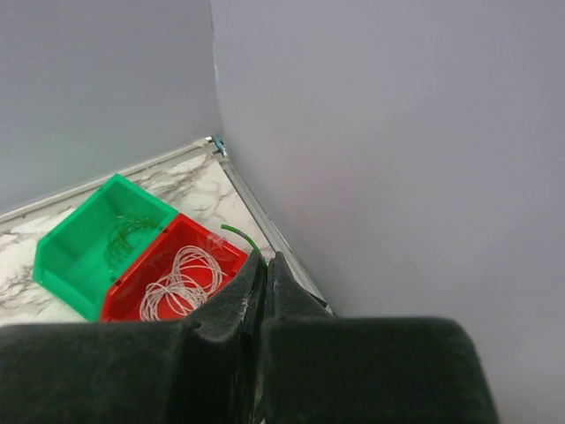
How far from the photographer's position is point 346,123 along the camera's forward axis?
1.077 feet

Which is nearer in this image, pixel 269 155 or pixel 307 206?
pixel 307 206

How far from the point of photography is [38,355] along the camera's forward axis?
32 millimetres

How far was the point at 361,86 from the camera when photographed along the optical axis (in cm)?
28.9

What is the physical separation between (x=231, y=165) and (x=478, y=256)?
49.5cm

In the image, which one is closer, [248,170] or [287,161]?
[287,161]

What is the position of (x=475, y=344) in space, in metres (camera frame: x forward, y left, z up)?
(0.303, -0.168, -0.114)

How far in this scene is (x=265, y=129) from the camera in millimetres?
499

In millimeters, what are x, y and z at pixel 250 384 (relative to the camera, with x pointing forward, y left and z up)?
(65, 7, -32)

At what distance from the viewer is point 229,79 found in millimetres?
533

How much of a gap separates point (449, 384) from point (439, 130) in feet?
0.792

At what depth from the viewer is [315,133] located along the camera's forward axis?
38.4cm

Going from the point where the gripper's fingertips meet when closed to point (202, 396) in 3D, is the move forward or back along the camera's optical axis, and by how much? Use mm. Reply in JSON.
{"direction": "back", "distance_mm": 104}

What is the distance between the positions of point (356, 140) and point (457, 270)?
0.476 feet

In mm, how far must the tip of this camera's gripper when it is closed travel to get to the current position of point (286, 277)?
40

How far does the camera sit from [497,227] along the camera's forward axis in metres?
0.233

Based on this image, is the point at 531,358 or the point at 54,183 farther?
the point at 54,183

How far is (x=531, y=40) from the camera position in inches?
6.68

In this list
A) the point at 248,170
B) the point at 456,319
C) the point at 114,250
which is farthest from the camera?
the point at 248,170

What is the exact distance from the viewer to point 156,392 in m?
0.031

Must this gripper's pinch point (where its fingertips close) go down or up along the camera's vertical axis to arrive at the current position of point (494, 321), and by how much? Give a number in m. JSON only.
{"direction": "down", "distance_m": 0.065}

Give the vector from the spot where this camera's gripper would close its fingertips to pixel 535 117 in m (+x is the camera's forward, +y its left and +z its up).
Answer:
(0.034, -0.140, 0.071)

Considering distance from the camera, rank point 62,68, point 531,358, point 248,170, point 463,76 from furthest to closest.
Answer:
point 248,170
point 62,68
point 531,358
point 463,76

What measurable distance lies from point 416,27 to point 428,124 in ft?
0.209

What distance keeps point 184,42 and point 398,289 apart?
1.461 feet

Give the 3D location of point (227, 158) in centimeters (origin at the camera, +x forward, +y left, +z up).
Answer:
(67.4, 11.3, 10.9)

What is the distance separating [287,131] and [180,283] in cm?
27.2
